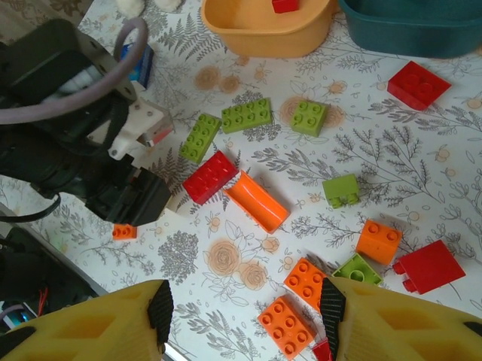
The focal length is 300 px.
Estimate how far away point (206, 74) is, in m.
0.424
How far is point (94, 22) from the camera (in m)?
0.564
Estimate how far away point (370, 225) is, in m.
0.264
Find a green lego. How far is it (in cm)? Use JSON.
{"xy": [355, 268], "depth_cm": 26.9}
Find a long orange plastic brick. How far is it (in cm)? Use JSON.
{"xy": [282, 323], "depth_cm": 27.9}
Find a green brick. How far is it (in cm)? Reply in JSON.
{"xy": [201, 135], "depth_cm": 38.4}
